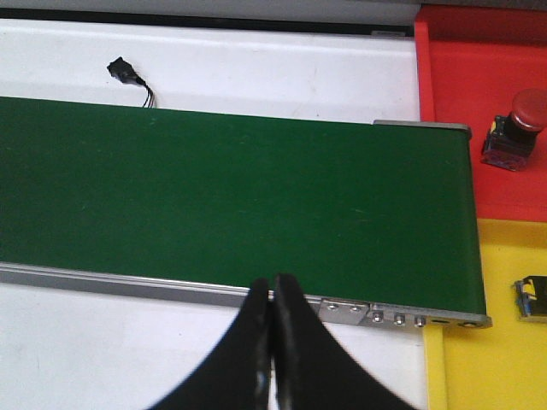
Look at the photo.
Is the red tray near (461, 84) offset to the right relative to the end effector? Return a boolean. True
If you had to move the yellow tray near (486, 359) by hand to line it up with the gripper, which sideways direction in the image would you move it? left
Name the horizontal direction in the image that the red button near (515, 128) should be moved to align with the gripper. left
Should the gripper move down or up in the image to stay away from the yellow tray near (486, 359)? up
